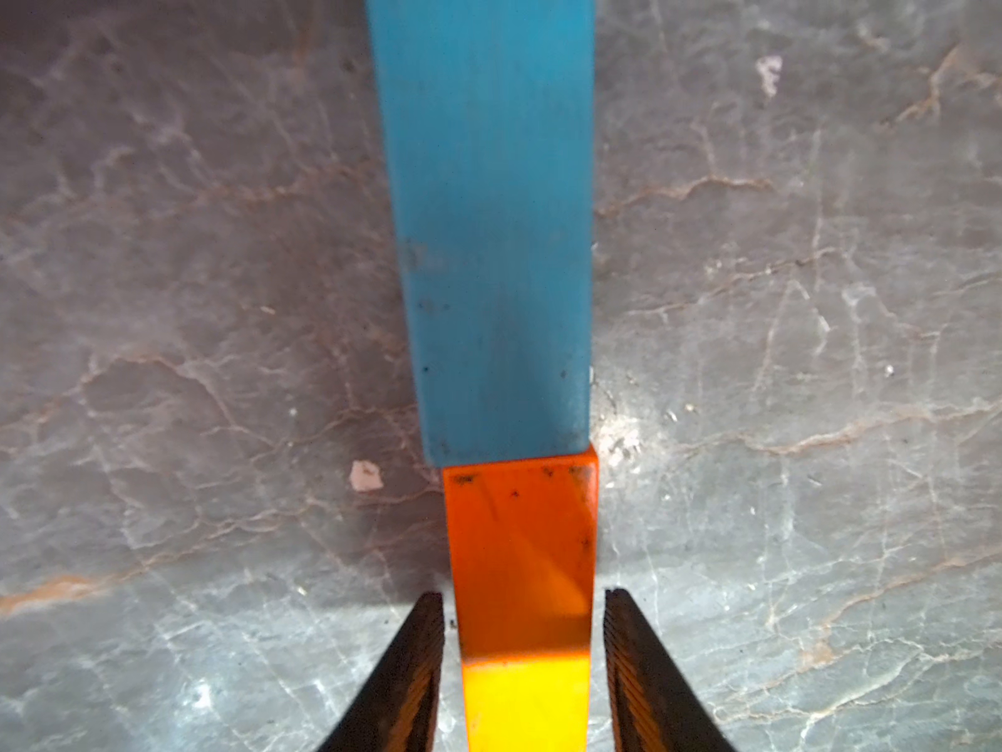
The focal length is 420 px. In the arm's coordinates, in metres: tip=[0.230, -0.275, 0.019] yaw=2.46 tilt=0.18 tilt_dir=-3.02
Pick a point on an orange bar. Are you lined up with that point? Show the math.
Orange bar: at (523, 573)
Going straight down, the gripper lands at: (524, 611)
Offset right in the image ≈ -0.001 m
Offset up in the image ≈ 0.017 m
Image right, in the arm's axes = (cos(yaw), sin(yaw)) = (cos(2.46), sin(2.46)) = (-0.777, 0.630)
Image up, in the arm's axes = (-sin(yaw), cos(yaw)) = (-0.630, -0.777)
Move = offset right × image right + offset up × image up = -0.001 × (-0.777, 0.630) + 0.017 × (-0.630, -0.777) = (-0.010, -0.014) m
Goal = tip + move = (0.230, -0.275) + (-0.010, -0.014) = (0.220, -0.289) m
Length of the move = √((-0.010)² + (-0.014)²) = 0.017 m
Lined up (within 0.02 m)? 0.017 < 0.02, so yes
